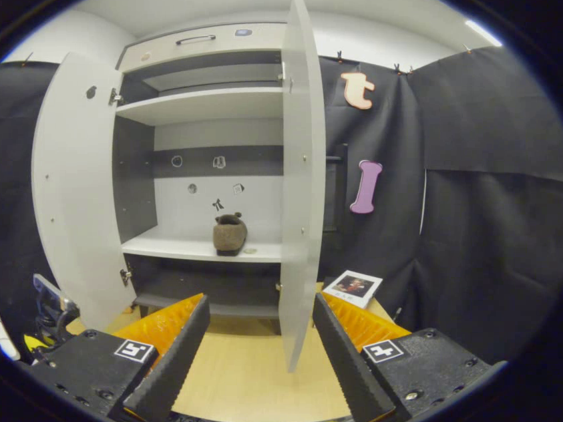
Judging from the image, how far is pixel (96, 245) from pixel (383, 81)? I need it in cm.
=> 153.3
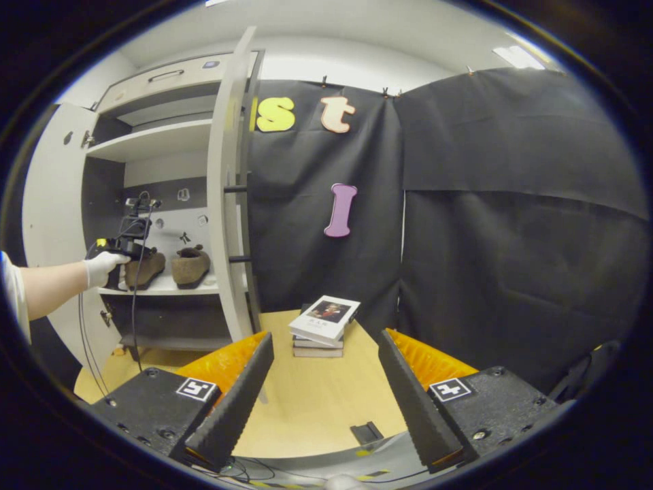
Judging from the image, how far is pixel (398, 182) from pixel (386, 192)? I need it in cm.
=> 10.0
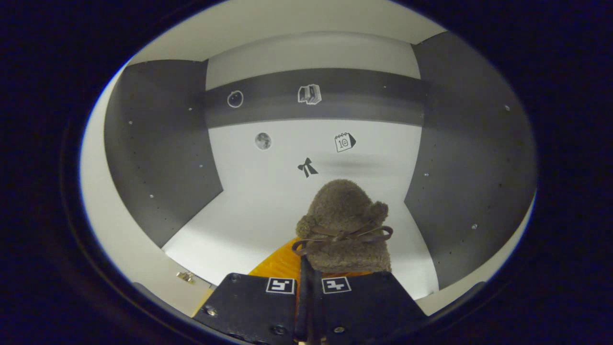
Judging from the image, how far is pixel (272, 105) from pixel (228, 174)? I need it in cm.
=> 22.8
